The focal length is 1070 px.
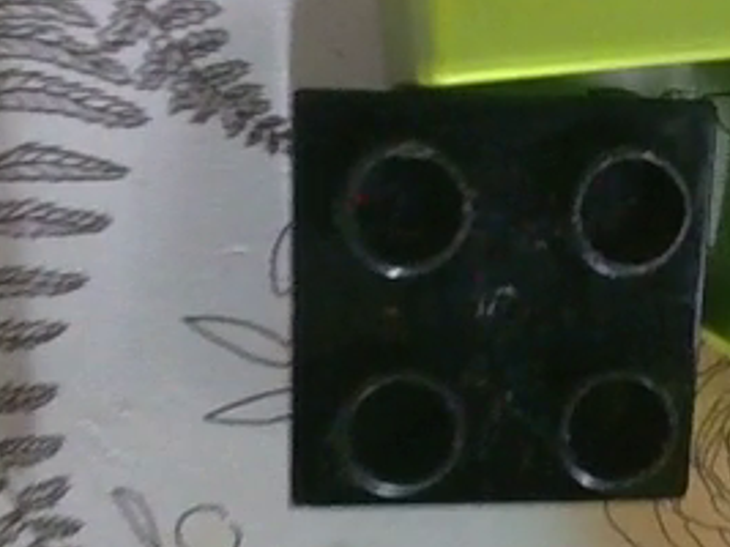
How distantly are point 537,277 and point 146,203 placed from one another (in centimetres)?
3.7

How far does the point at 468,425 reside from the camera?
7.8 centimetres

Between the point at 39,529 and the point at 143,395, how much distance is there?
16mm

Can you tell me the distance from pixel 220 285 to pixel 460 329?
0.091ft

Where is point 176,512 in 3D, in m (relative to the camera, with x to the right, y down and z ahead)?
(-0.018, 0.022, 0.100)

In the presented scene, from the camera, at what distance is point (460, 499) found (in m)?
0.079

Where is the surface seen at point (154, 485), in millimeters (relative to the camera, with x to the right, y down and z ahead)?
(-19, 20, 100)

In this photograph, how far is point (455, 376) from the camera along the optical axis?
7.9 cm

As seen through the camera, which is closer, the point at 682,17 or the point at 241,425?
the point at 682,17

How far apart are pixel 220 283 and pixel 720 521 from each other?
55 millimetres

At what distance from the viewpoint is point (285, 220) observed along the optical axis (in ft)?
0.317

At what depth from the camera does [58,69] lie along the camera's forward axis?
0.305 ft

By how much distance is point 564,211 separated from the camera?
3.00 inches

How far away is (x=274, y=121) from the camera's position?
0.312 feet

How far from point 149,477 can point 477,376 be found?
37 mm

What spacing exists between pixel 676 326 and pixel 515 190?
0.054 feet

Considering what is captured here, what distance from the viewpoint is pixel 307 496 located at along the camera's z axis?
0.081m

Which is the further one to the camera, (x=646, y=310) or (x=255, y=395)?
(x=255, y=395)

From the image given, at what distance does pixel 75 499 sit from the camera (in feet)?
0.326

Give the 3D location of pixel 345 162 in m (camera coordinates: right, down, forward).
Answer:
(-0.001, -0.008, 0.077)

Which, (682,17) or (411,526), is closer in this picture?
(682,17)
